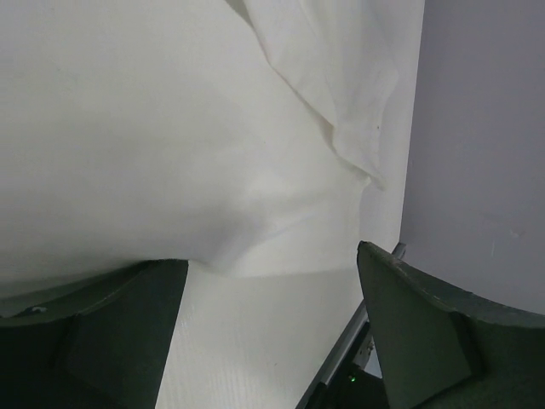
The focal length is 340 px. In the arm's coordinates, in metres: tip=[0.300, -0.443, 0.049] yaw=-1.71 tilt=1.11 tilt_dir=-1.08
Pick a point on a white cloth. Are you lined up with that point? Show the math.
White cloth: pixel (157, 141)
Going straight down, the gripper lands at: (223, 235)
Error right in the picture ≈ -0.032 m
Error up in the picture ≈ 0.050 m
Picture right, in the arm's axes = (cos(yaw), sin(yaw)) = (cos(-1.71), sin(-1.71)) = (-0.139, -0.990)
Picture up, in the arm's axes = (-sin(yaw), cos(yaw)) = (0.990, -0.139)
Move = error right · picture right + error up · picture up = -0.032 · (-0.139, -0.990) + 0.050 · (0.990, -0.139) = (0.054, 0.025) m
Target = tip + move = (0.300, -0.443) + (0.054, 0.025) = (0.354, -0.418) m
Distance to move = √(0.054² + 0.025²) = 0.060 m
Lined up (within 0.02 m)? 0.060 ≥ 0.02, so no
